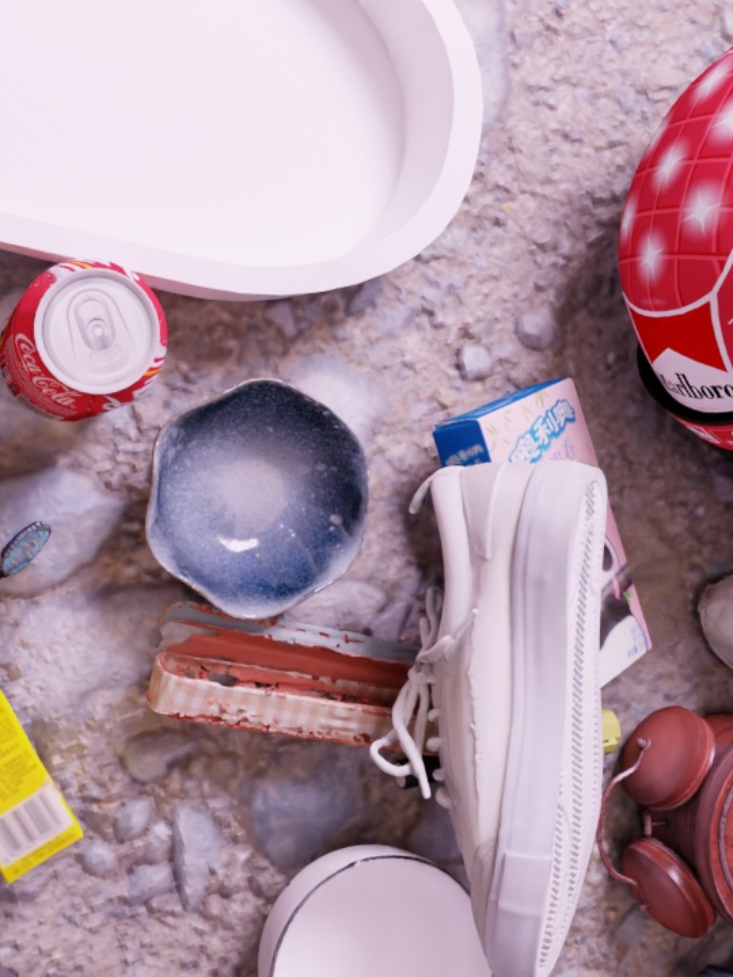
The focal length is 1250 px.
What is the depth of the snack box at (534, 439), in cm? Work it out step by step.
Edges: (513, 392), (602, 686)
True size ~ 15.6 cm
Size in the image = sqrt((602 - 513)**2 + (686 - 392)**2) = 307 px
Depth = focal length * true size / size in the image = 1250 * 15.6 / 307 = 63.5 cm
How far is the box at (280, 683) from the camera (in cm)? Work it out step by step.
Edges: (154, 655), (395, 699)
True size ~ 12.1 cm
Size in the image = sqrt((395 - 154)**2 + (699 - 655)**2) = 245 px
Depth = focal length * true size / size in the image = 1250 * 12.1 / 245 = 61.7 cm
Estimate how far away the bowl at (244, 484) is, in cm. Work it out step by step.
Edges: (258, 378), (258, 619)
True size ~ 11.5 cm
Size in the image = 619 - 378 = 241 px
Depth = focal length * true size / size in the image = 1250 * 11.5 / 241 = 59.6 cm
